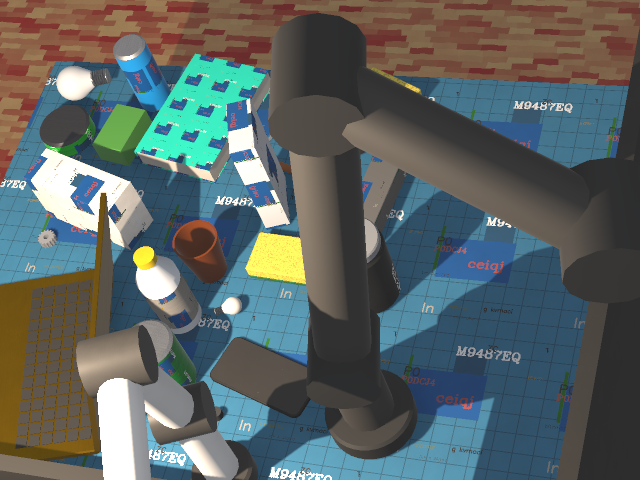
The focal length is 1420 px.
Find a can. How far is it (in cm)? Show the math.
Pixel: (141, 71)
Edges: (128, 80), (156, 64)
Apparent size = sqrt((156 - 128)^2 + (80 - 64)^2) = 32 px
True size ≈ 5.0 cm
Depth = focal length * true size / apparent size = 1420 * 5.0 / 32 = 221.9 cm
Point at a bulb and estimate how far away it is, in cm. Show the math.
Pixel: (80, 81)
Edges: (57, 83), (105, 83)
Apparent size = 105 - 57 = 48 px
True size ≈ 7.7 cm
Depth = focal length * true size / apparent size = 1420 * 7.7 / 48 = 227.8 cm
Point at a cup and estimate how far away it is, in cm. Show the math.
Pixel: (200, 250)
Edges: (182, 226), (224, 272)
Apparent size = sqrt((224 - 182)^2 + (272 - 226)^2) = 62 px
True size ≈ 9.2 cm
Depth = focal length * true size / apparent size = 1420 * 9.2 / 62 = 210.7 cm
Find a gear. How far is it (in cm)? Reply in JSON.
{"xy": [47, 238], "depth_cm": 216.7}
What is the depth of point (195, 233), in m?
2.042
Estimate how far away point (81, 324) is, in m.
2.059
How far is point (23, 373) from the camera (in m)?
2.036
